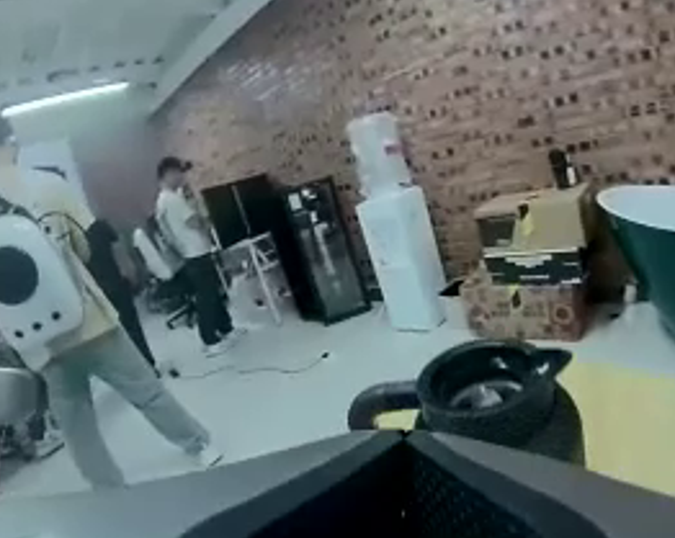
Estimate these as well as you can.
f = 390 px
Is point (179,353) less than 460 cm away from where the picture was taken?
yep
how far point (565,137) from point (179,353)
3471 mm
